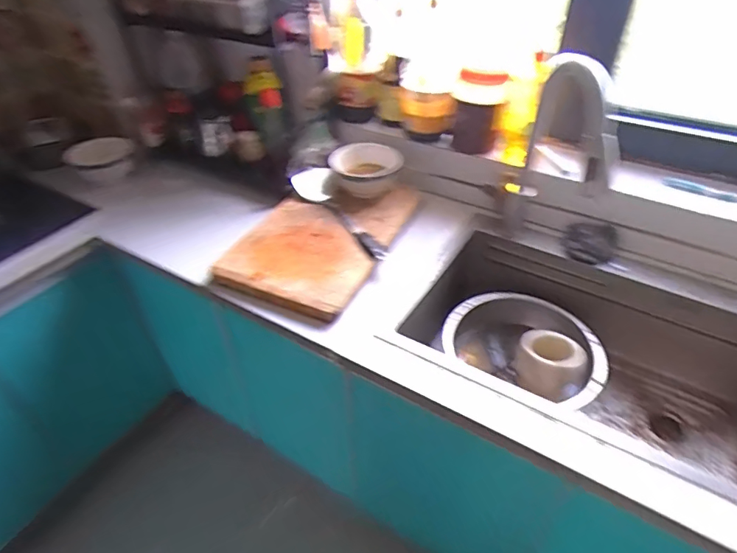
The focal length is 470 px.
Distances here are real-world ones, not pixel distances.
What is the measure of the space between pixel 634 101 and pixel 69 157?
1.397 metres

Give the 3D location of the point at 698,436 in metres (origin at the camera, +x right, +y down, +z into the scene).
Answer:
(0.641, 0.310, 0.910)

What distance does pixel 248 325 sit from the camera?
3.374 feet

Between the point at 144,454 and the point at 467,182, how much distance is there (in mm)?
1214

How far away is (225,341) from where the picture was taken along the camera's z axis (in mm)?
1136

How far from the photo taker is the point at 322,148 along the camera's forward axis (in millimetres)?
1132

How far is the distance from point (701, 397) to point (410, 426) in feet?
1.874

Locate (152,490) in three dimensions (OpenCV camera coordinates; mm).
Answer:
(-637, 630, 1378)

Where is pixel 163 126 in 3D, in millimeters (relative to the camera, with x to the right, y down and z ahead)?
(-534, -390, 1218)

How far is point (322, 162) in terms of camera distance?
3.792ft

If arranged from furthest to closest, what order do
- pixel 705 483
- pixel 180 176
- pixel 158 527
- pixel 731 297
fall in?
pixel 158 527 → pixel 180 176 → pixel 731 297 → pixel 705 483

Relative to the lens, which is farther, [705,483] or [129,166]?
[129,166]

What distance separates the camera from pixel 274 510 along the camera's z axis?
1400 mm

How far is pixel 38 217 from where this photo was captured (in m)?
1.074

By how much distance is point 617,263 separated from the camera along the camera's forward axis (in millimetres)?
937

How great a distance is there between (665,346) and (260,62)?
1.058 metres

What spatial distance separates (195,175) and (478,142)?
2.387ft

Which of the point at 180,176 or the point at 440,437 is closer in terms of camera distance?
the point at 440,437

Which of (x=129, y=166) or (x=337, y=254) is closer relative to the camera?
(x=337, y=254)

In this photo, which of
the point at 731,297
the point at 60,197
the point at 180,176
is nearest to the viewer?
the point at 731,297

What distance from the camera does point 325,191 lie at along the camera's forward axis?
3.543 feet

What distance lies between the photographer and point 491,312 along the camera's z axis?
999 millimetres

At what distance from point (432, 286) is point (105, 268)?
0.709 metres
